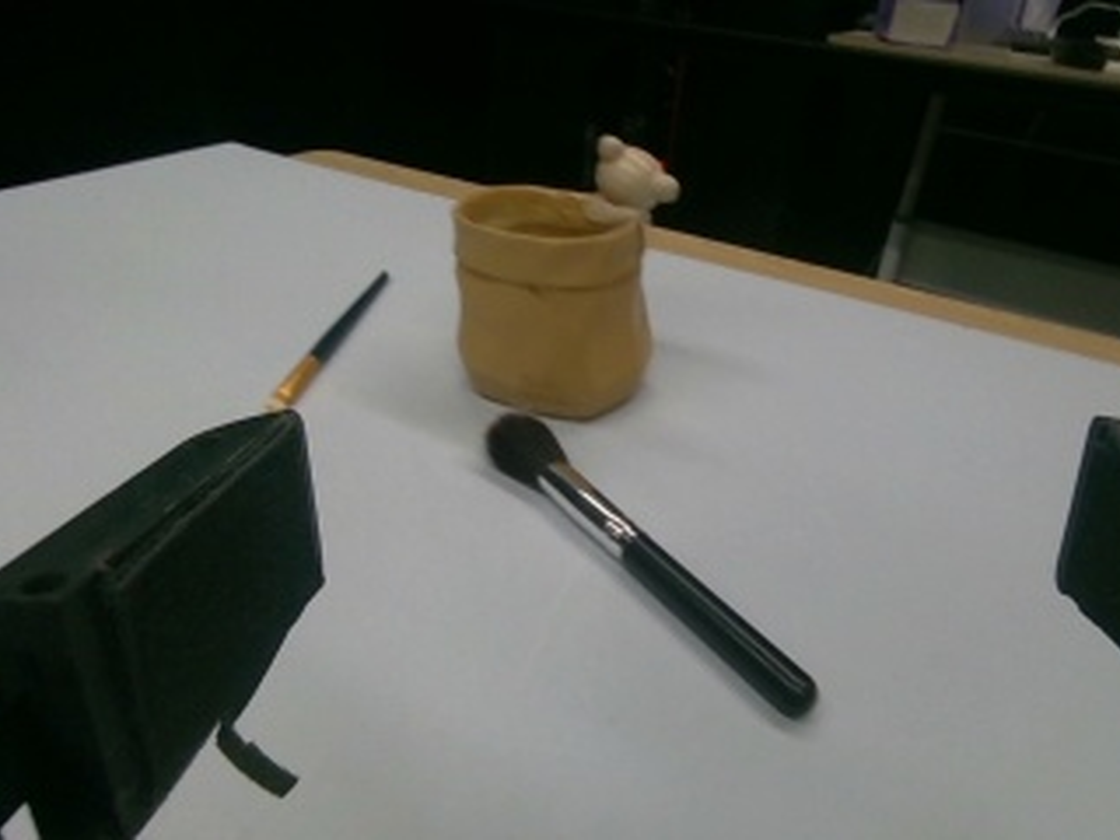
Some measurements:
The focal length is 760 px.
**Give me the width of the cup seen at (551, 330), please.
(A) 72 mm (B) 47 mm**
(A)

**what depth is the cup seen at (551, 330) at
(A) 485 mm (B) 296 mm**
(B)

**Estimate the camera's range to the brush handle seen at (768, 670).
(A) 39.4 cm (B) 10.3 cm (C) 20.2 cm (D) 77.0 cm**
(C)

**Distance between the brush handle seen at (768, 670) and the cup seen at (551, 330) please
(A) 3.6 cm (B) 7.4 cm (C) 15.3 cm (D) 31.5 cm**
(C)

